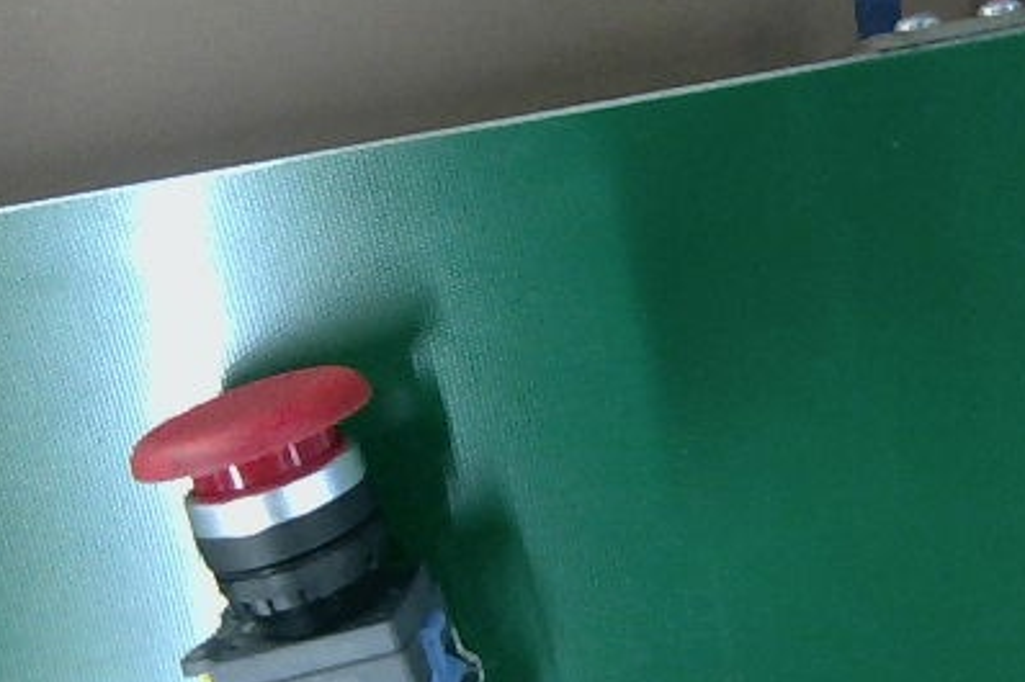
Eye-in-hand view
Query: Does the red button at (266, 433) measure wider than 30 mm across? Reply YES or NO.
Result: NO.
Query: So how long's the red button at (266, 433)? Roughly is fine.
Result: ~37 mm.
